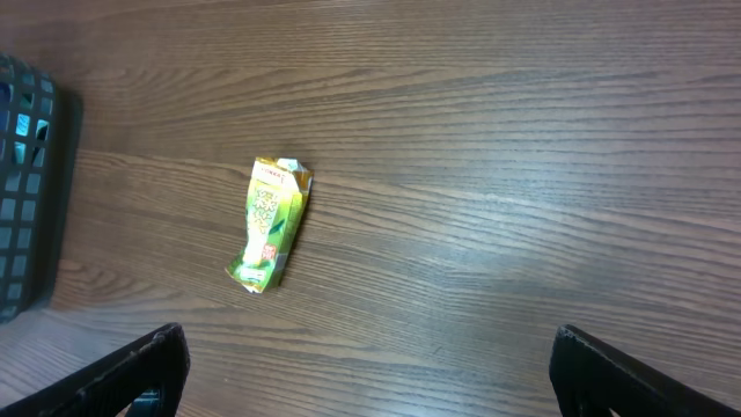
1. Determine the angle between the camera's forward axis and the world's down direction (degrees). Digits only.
20
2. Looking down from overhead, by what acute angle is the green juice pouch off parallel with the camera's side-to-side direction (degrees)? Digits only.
77
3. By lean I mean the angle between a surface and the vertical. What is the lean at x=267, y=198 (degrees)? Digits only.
65
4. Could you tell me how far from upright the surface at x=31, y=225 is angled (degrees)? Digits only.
17
